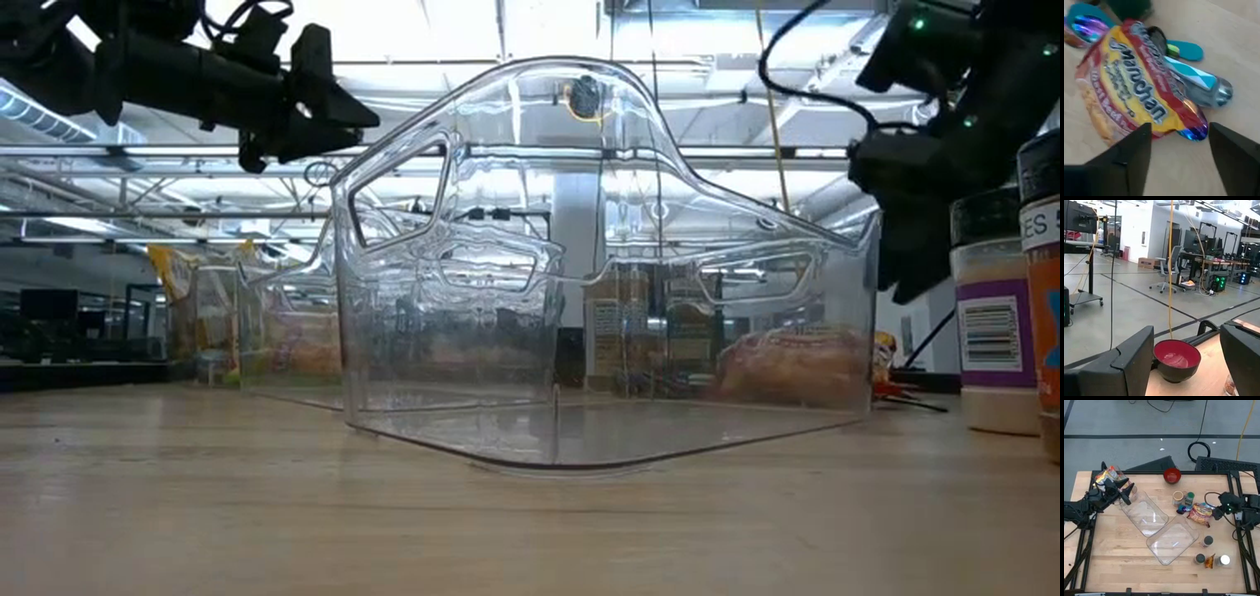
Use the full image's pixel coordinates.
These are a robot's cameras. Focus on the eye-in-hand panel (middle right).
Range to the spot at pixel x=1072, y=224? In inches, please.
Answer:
88.3
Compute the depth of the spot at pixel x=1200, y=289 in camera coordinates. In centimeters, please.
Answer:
461.9
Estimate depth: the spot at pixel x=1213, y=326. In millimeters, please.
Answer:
657
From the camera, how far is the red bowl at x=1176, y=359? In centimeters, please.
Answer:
42.8
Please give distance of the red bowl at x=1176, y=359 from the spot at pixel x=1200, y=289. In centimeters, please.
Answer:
432.0
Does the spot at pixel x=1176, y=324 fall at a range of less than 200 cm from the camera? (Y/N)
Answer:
N.
